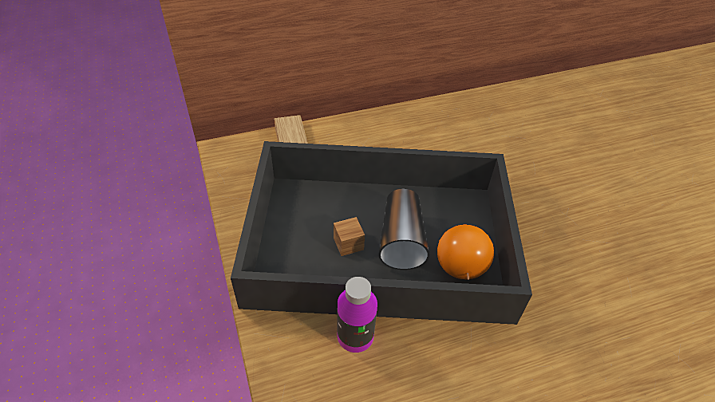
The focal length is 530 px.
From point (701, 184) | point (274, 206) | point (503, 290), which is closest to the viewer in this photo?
point (503, 290)

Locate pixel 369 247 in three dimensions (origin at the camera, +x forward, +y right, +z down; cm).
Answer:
(79.5, 1.9, 7.0)

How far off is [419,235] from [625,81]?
2.231 ft

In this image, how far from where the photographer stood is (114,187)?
5.627ft

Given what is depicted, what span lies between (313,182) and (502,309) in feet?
1.210

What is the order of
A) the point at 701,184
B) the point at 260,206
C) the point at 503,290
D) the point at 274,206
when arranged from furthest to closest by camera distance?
the point at 701,184 > the point at 274,206 > the point at 260,206 > the point at 503,290

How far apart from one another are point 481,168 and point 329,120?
0.309 meters

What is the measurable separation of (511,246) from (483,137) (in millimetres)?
309

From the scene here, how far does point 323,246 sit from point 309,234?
3.1 centimetres

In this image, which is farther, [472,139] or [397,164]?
[472,139]

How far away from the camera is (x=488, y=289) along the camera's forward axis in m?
0.666

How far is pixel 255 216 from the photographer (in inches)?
29.46

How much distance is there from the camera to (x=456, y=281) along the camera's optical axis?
760 mm

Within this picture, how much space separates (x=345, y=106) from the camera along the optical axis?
1.436m

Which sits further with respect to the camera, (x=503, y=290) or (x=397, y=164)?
(x=397, y=164)

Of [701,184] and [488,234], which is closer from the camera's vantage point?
[488,234]

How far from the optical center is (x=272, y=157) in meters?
0.851

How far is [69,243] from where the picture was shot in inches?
61.42

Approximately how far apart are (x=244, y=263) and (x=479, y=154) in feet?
1.318

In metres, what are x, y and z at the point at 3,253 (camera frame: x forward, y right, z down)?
(1.530, -1.024, 0.151)

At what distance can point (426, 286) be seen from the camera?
0.667m

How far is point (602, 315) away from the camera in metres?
0.733

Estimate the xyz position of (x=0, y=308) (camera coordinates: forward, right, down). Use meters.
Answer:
(1.411, -0.953, 0.286)
